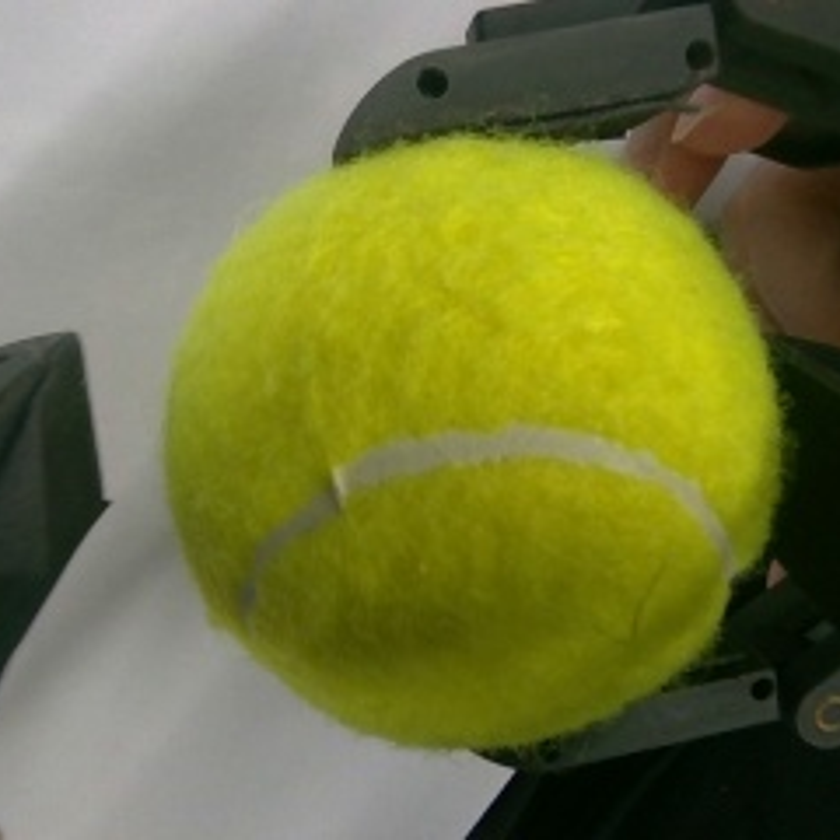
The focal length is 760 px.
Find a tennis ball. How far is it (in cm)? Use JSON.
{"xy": [470, 411], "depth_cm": 5.3}
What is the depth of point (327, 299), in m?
0.059
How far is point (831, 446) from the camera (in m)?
0.085
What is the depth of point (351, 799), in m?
0.182
